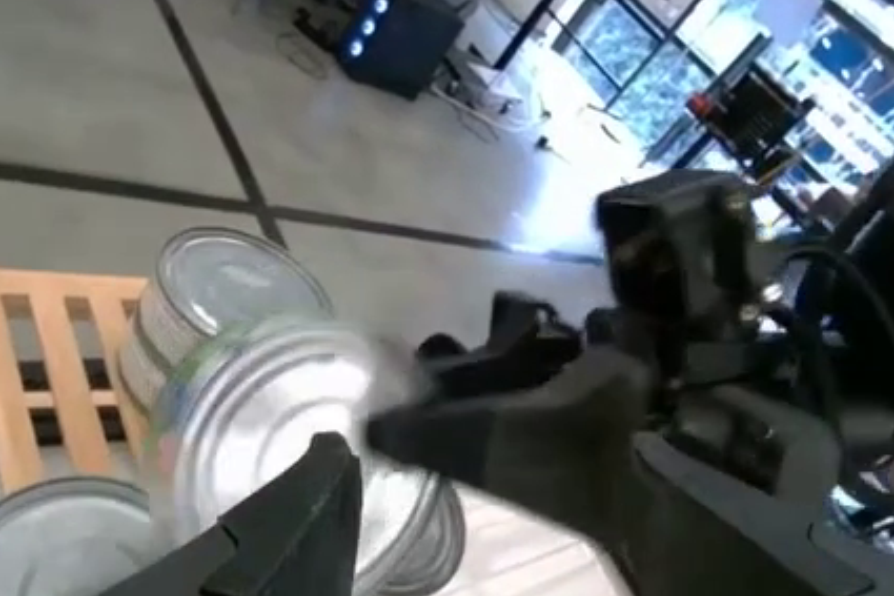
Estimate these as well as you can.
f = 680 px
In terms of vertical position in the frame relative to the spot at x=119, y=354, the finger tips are further down.
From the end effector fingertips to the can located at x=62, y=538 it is 196 mm.
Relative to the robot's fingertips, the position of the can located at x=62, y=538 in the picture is lower.
